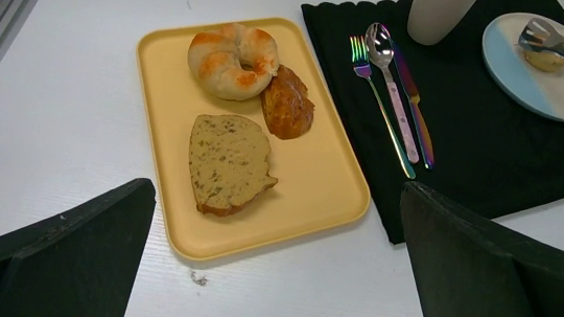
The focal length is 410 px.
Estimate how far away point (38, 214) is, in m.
0.396
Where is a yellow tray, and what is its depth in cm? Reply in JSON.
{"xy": [321, 191], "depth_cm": 45.3}
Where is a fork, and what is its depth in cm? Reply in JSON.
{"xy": [360, 51], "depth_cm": 55.6}
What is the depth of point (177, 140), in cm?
45.6
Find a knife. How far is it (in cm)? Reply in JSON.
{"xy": [406, 82], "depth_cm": 54.7}
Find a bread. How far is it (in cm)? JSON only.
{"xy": [230, 148], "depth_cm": 43.7}
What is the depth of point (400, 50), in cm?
57.8
